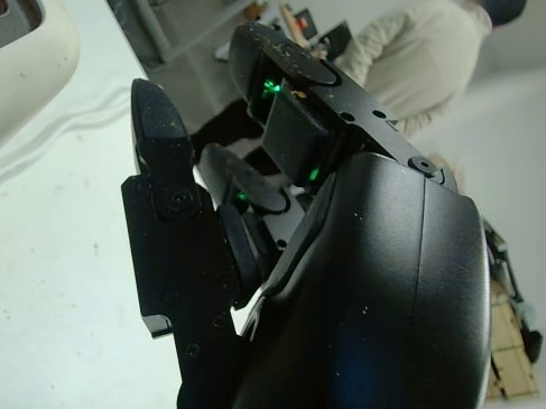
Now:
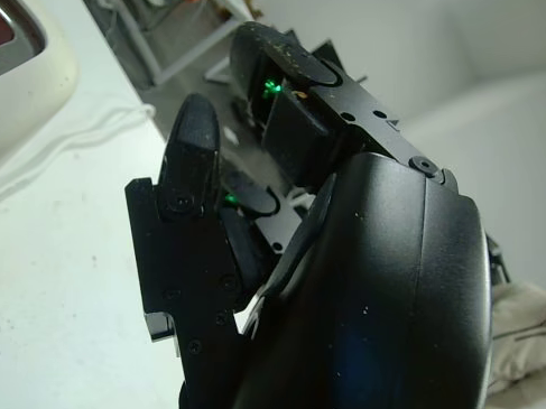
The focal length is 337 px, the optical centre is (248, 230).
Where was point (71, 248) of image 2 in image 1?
[71, 235]
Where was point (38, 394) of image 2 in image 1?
[34, 388]
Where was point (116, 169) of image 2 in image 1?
[121, 152]
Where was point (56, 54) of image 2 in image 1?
[54, 29]
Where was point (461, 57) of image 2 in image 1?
[480, 46]
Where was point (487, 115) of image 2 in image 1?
[502, 108]
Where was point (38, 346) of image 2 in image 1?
[35, 338]
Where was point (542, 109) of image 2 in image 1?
out of view
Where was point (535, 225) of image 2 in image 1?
[543, 223]
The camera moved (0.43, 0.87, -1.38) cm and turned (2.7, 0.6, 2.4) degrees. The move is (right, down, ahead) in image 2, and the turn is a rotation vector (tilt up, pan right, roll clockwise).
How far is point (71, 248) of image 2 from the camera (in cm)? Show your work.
Match in image 1: (71, 235)
Lens distortion: small
Without the rotation = (71, 235) rotated by (-2.7, -0.6, -2.4) degrees = (67, 259)
Parallax in y = 259 - 248 = 11 px
Pixels from centre = 259 - 230 = 29 px
Depth = (focal length * move down - pixels from centre * move ahead) / parallax = (337 * 0.87 - 29 * (-1.38)) / 11 = (293.19 - (-40.02)) / 11 = 333.21 / 11 = 30.3 cm
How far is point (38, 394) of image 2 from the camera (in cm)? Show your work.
Match in image 1: (34, 388)
Lens distortion: small
Without the rotation = (34, 388) rotated by (-2.7, -0.6, -2.4) degrees = (31, 418)
Parallax in y = 418 - 394 = 24 px
Pixels from centre = 418 - 230 = 188 px
Depth = (focal length * move down - pixels from centre * move ahead) / parallax = (337 * 0.87 - 188 * (-1.38)) / 24 = (293.19 - (-259.44)) / 24 = 552.63 / 24 = 23.0 cm
